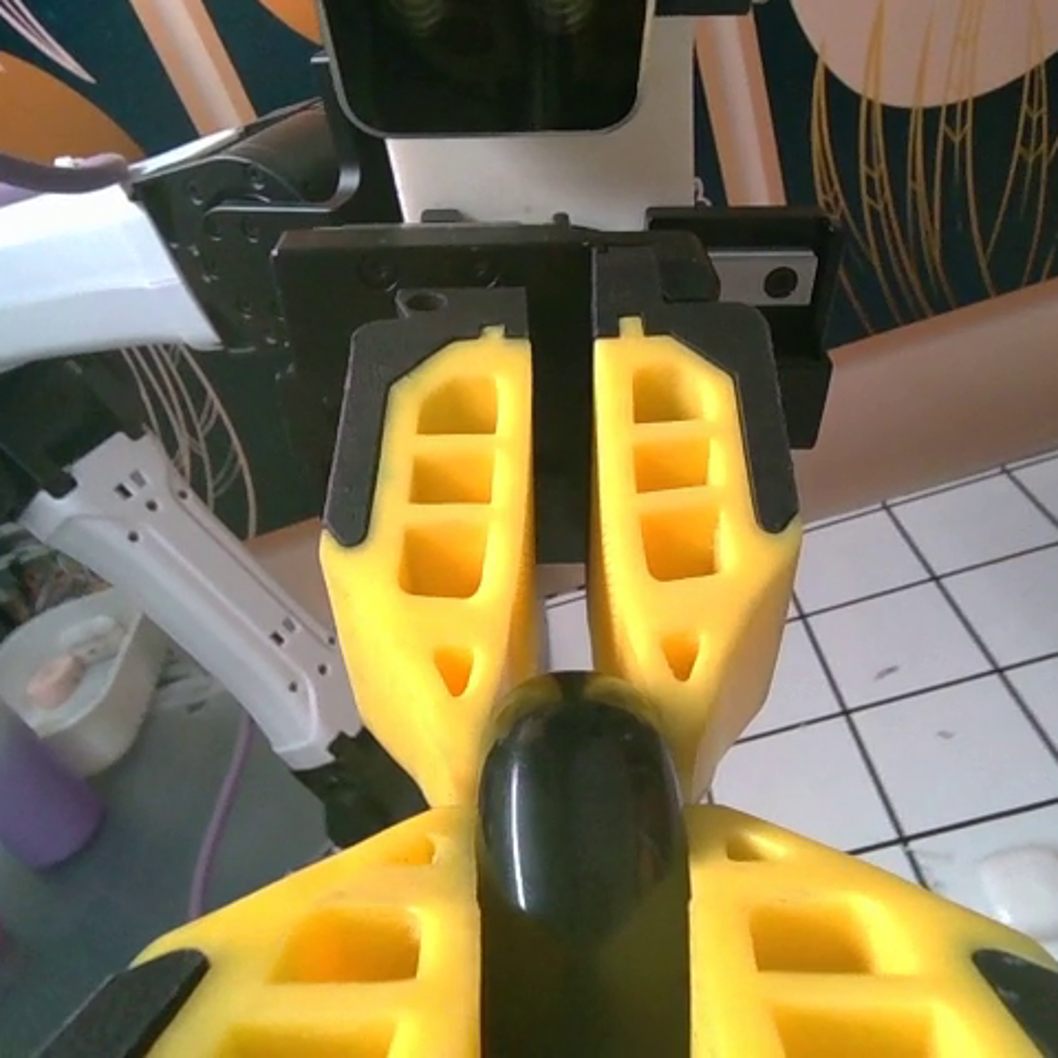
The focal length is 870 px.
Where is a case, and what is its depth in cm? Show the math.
Position in the image: (578, 847)
Edge pixels: (479, 866), (688, 866)
Size in the image = 688 - 479 = 209 px
Real size ~ 1.8 cm
Distance from the camera = focal length * real size / size in the image = 870 * 1.8 / 209 = 7.5 cm
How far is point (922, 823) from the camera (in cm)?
49.2
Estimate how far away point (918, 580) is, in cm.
64.6
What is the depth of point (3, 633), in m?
1.15
